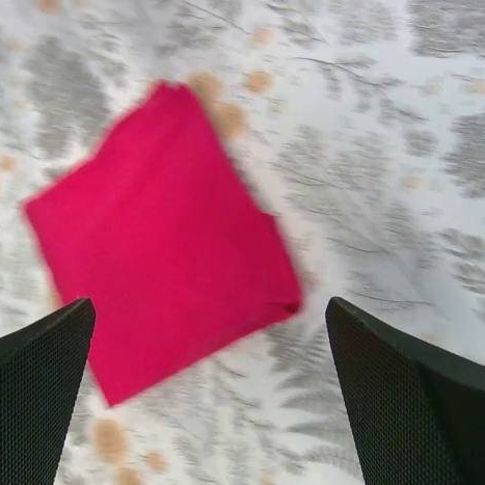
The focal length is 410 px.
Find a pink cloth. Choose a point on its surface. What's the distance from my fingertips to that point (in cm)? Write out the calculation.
Where the fingertips would meet: at (209, 306), depth ≈ 14.9 cm
Pink cloth: at (154, 231), depth ≈ 36.0 cm
Forward = object depth − fingertip depth = 36.0 − 14.9 = 21.1 cm
Right of the fingertips ≈ -5.1 cm
Down from the fingertips ≈ -3.9 cm
Distance = √(forward² + right² + down²) = √(21.1² + (-5.1)² + (-3.9)²) = 22.1 cm
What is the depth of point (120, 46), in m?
0.399
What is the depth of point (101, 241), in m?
0.379
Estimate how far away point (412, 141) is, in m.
0.279
